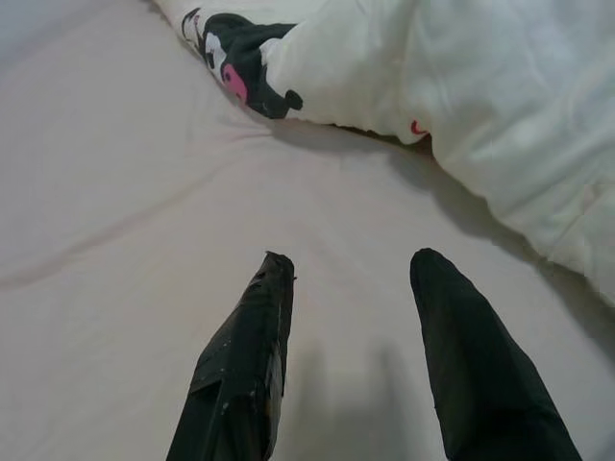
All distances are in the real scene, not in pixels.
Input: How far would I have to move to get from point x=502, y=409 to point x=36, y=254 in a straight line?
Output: I get 423 mm.
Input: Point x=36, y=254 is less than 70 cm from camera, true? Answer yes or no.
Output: yes
